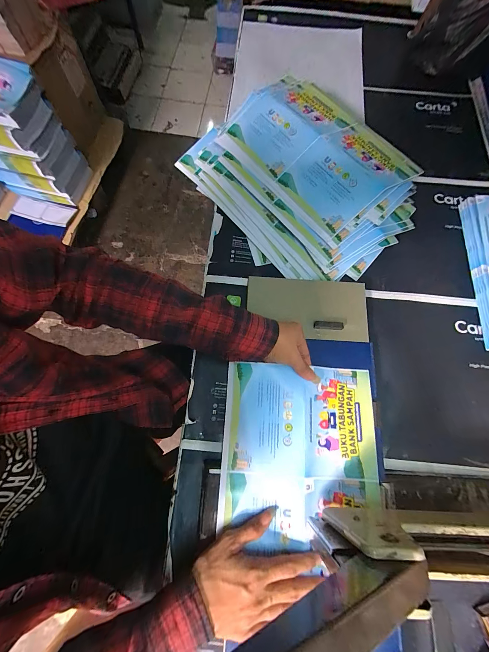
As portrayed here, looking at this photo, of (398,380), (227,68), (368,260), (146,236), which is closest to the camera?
(398,380)

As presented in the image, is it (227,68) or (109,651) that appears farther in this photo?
(227,68)

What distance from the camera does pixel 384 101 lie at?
654 millimetres

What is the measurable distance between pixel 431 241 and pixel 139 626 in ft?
2.345

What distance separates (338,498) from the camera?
0.347 m

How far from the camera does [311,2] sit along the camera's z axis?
737 mm

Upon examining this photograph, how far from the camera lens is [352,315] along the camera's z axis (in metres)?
0.425

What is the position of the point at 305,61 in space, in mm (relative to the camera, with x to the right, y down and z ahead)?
(180, -781, 754)

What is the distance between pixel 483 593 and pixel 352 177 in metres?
0.632

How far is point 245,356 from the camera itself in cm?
34.1

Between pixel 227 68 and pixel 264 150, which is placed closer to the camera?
pixel 264 150

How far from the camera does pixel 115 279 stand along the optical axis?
284 millimetres

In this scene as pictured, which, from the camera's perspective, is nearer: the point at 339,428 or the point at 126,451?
the point at 339,428

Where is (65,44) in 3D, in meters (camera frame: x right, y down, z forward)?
(-0.861, -1.354, 1.230)

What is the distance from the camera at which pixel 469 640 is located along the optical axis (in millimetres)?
326

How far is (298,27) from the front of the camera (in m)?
0.733

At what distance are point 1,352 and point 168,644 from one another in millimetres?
322

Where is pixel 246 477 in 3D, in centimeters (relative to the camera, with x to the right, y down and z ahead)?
(0.3, 21.0, 35.3)

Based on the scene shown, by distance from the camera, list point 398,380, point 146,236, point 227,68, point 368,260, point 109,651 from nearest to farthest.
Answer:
1. point 109,651
2. point 398,380
3. point 368,260
4. point 146,236
5. point 227,68

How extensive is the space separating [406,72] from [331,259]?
64.7 cm

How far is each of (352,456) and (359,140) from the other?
1.788ft

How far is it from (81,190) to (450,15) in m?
1.507

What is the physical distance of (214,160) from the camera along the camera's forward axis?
0.521 meters
